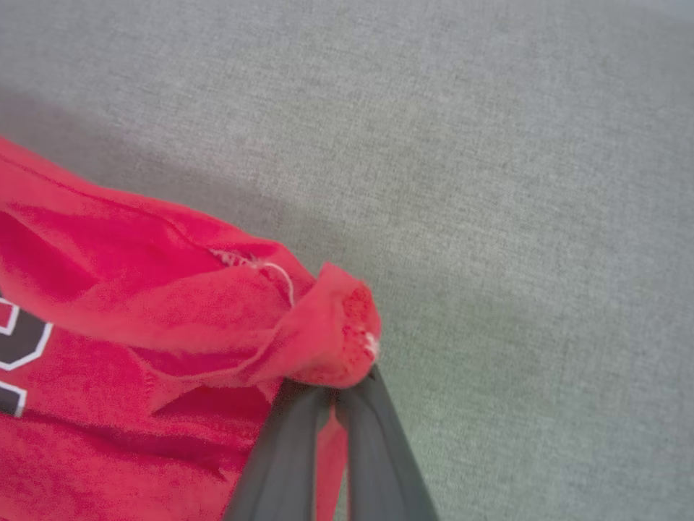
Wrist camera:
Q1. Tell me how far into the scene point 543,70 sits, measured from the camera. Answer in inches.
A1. 7.4

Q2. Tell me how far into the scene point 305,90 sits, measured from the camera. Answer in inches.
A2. 6.9

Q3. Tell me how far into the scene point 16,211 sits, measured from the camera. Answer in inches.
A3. 5.4

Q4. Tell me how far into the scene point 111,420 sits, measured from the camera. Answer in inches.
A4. 5.3

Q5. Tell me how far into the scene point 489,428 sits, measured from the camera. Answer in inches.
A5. 5.9

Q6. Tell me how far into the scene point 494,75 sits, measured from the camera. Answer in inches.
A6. 7.2

